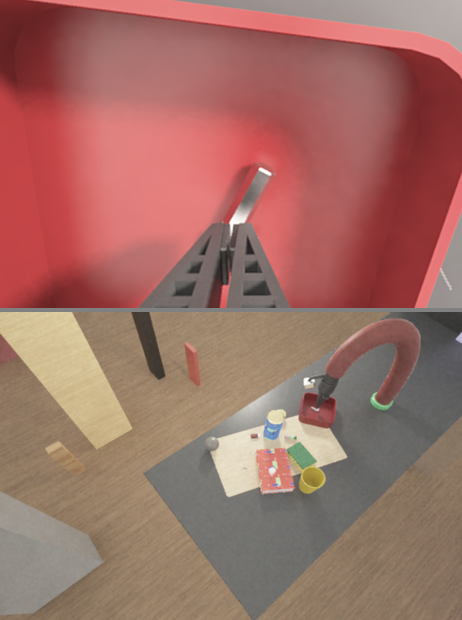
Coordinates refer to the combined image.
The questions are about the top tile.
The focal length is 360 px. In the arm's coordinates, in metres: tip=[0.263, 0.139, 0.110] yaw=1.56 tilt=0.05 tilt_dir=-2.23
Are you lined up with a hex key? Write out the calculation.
Hex key: at (250, 194)
Going straight down, the gripper lands at: (237, 218)
Gap right in the image: about 0.005 m
Gap up in the image: about 0.010 m
Image right, in the arm's axes = (cos(yaw), sin(yaw)) = (cos(1.56), sin(1.56)) = (0.011, 1.000)
Image up, in the arm's axes = (-sin(yaw), cos(yaw)) = (-1.000, 0.011)
Move = gap right * image right + gap up * image up = 0.005 * (0.011, 1.000) + 0.010 * (-1.000, 0.011) = (-0.010, 0.005) m
Goal = tip + move = (0.263, 0.139) + (-0.010, 0.005) = (0.253, 0.144) m
Distance to move = sqrt((-0.010)^2 + 0.005^2) = 0.011 m
Lined up (within 0.02 m)? 0.011 < 0.02, so yes
